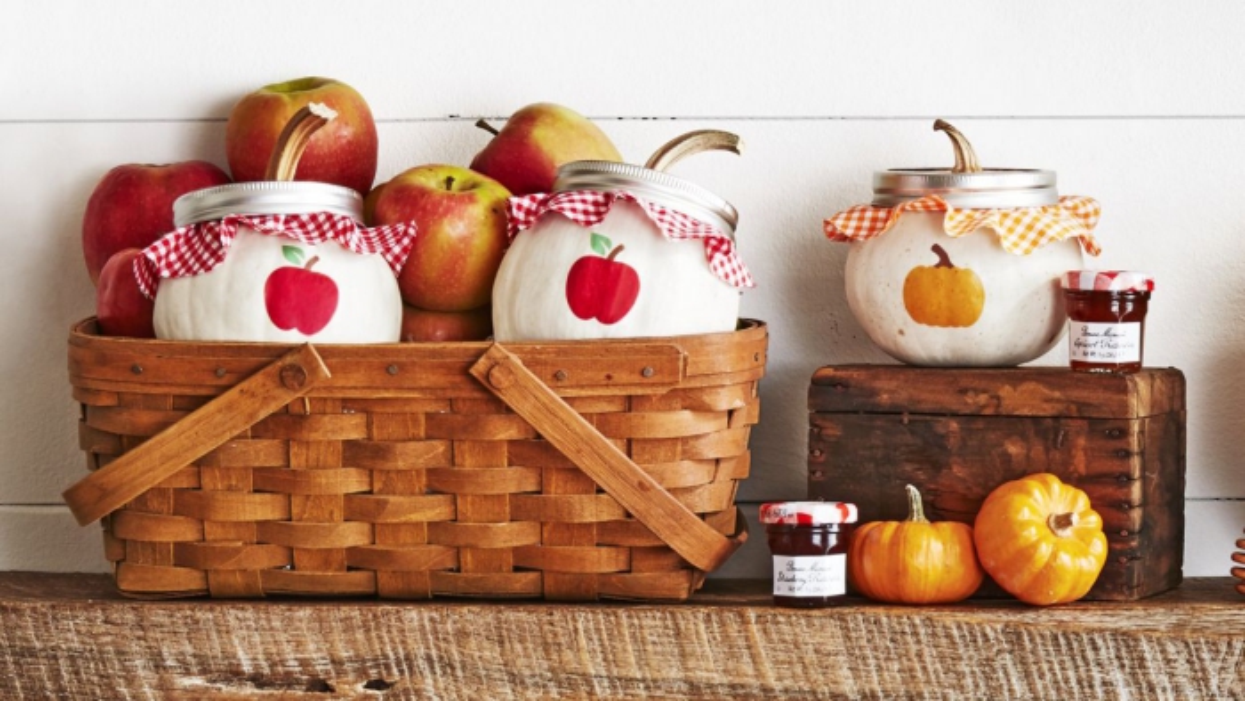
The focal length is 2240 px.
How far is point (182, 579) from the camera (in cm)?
109.4
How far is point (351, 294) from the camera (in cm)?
108.1
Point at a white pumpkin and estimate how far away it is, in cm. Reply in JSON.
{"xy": [602, 283], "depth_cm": 106.8}
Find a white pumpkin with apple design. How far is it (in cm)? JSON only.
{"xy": [276, 258], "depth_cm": 107.0}
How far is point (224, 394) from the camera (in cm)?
106.6
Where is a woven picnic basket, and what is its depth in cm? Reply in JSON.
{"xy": [417, 463], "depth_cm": 107.3}
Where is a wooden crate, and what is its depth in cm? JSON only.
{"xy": [1007, 447], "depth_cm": 111.0}
